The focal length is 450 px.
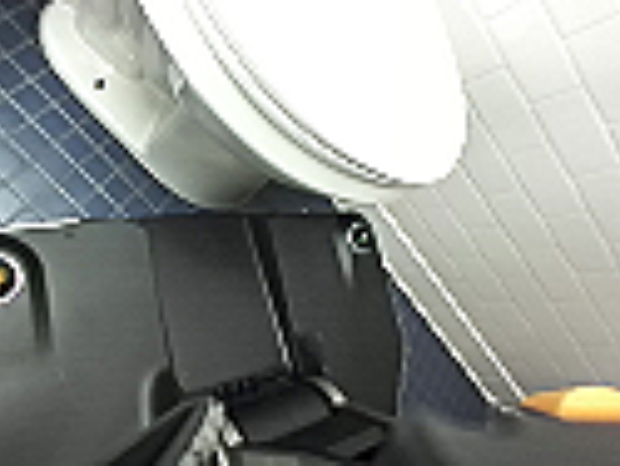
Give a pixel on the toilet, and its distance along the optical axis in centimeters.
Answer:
(324, 71), 51.3 centimeters

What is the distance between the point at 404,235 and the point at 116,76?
2.389 feet

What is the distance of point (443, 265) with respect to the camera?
112.4cm

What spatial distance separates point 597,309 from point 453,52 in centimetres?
62.8

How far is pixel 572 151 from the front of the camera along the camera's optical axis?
2.551 ft

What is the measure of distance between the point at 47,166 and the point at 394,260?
832mm

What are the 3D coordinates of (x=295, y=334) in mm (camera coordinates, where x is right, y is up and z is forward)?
(-22, -146, 634)

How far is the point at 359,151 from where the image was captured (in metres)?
0.53

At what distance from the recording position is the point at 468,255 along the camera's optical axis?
3.478 ft

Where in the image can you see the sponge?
(587, 404)

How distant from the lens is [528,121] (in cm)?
77.8

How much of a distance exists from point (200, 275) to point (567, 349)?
942 millimetres

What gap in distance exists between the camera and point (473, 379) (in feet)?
4.56

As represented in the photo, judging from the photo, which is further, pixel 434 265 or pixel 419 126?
pixel 434 265

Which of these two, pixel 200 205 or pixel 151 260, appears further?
pixel 200 205

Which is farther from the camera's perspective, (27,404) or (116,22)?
(116,22)

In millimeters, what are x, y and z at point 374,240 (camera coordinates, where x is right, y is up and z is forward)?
(107, -13, 766)

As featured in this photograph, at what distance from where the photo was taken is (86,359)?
1.494 feet

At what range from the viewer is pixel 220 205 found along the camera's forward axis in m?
0.87
